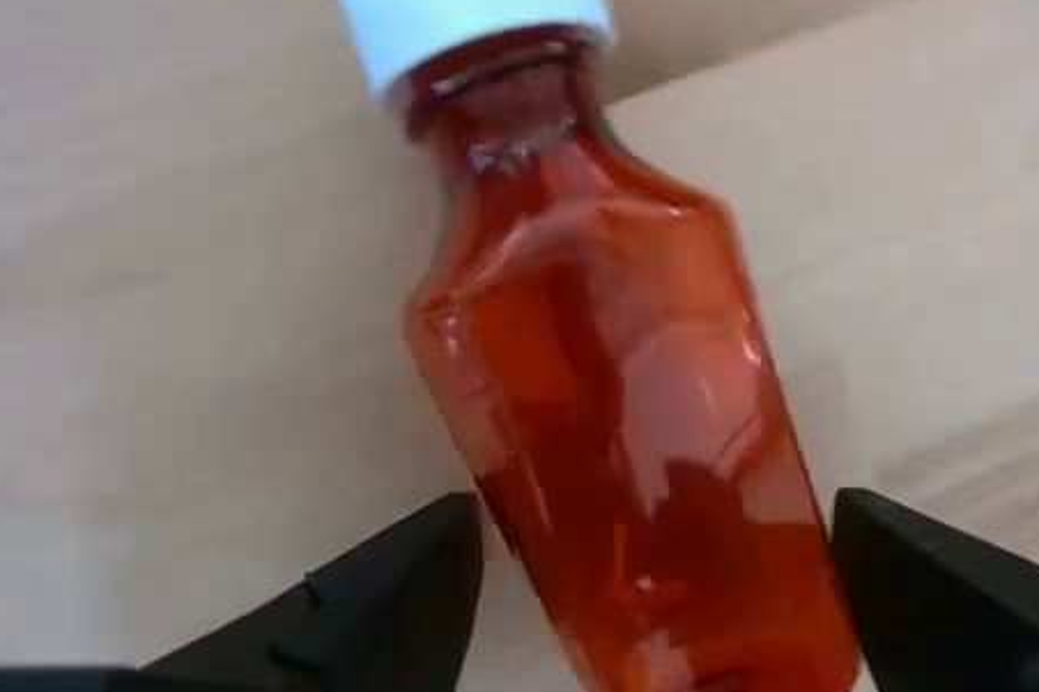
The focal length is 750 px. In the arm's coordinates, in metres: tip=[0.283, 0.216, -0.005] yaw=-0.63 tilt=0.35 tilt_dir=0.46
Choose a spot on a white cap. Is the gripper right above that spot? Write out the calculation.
White cap: at (474, 12)
Spot straight below the gripper: (651, 518)
Error right in the image ≈ -0.026 m
Error up in the image ≈ 0.061 m
Image right, in the arm's axes = (cos(yaw), sin(yaw)) = (cos(-0.63), sin(-0.63)) = (0.808, -0.589)
Image up, in the arm's axes = (-sin(yaw), cos(yaw)) = (0.589, 0.808)
Move = error right × image right + error up × image up = -0.026 × (0.808, -0.589) + 0.061 × (0.589, 0.808) = (0.015, 0.065) m
Target = tip + move = (0.283, 0.216) + (0.015, 0.065) = (0.298, 0.281) m
Length of the move = √(0.015² + 0.065²) = 0.067 m
Lined up (within 0.02 m)? 0.067 ≥ 0.02, so no
